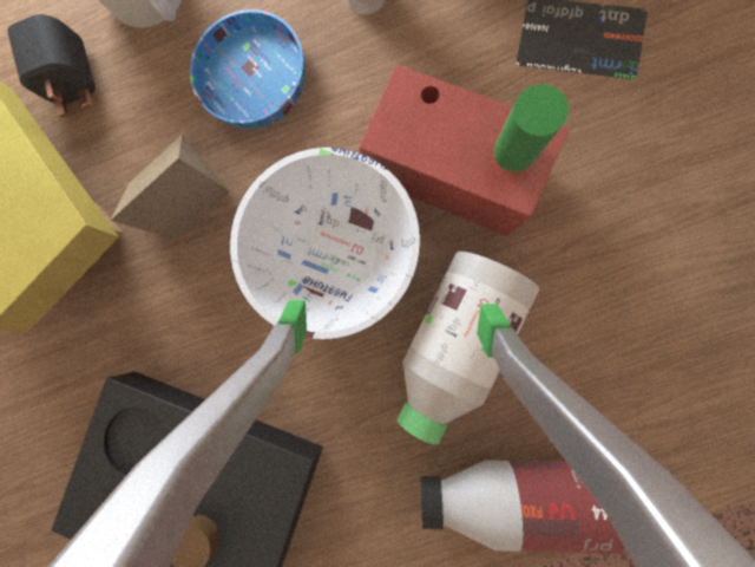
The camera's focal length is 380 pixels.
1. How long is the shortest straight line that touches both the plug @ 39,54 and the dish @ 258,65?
9 centimetres.
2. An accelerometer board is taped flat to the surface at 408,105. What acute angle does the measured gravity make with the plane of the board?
90 deg.
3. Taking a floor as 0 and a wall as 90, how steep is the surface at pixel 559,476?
62 deg.
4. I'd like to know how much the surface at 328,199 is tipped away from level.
50 deg.
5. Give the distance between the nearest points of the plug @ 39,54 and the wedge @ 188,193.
7 centimetres.
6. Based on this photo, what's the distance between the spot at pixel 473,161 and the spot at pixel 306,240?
13 centimetres.
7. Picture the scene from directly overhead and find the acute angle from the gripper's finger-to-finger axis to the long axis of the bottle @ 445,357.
64 deg.
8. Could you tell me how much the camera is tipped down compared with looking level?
83 deg.
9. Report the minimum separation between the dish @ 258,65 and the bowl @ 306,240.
7 centimetres.
